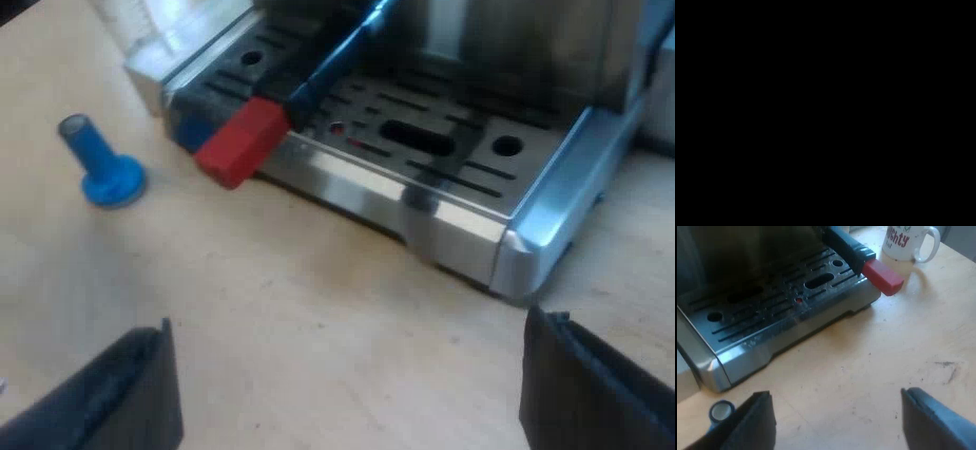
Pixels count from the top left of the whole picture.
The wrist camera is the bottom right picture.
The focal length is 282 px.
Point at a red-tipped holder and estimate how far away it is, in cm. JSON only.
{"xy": [882, 276], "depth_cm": 31.4}
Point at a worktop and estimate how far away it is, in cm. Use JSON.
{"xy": [873, 366], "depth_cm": 42.5}
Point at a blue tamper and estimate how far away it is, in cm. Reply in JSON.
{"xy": [721, 412], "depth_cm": 27.7}
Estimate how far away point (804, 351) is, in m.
0.425
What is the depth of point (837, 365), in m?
0.419
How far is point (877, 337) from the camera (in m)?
0.464
